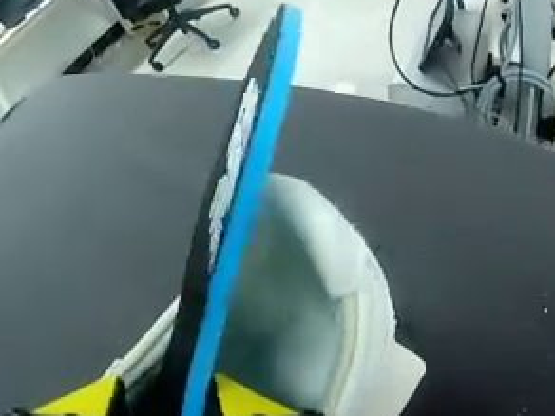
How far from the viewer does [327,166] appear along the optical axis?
27.9 centimetres

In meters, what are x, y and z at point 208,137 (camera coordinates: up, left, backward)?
(0.063, 0.060, -0.350)

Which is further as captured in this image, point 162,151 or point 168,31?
point 168,31

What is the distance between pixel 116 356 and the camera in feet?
0.771

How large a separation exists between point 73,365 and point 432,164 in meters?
0.284

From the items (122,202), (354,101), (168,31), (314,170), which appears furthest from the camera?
(168,31)

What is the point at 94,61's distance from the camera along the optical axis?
288.8 cm

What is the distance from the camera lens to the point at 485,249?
20.3 centimetres

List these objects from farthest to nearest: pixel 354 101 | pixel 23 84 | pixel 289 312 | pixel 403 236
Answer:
1. pixel 23 84
2. pixel 354 101
3. pixel 403 236
4. pixel 289 312

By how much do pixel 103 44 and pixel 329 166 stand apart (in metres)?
3.270

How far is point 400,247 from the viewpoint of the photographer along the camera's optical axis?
0.223 meters

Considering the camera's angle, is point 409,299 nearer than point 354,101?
Yes

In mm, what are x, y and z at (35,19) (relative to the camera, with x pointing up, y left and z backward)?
(1246, 1423, -1990)

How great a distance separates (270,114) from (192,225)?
0.214 meters

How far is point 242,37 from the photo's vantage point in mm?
2140

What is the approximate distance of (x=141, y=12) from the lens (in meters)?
2.027

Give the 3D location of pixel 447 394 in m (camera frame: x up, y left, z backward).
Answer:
(-0.083, -0.088, -0.166)

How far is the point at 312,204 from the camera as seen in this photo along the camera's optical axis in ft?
0.402

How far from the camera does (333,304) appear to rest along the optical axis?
0.377ft

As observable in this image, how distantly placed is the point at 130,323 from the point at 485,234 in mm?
233

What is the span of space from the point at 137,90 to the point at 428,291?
16.61 inches

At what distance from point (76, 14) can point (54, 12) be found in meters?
0.196

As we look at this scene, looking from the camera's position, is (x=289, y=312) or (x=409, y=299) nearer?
(x=289, y=312)
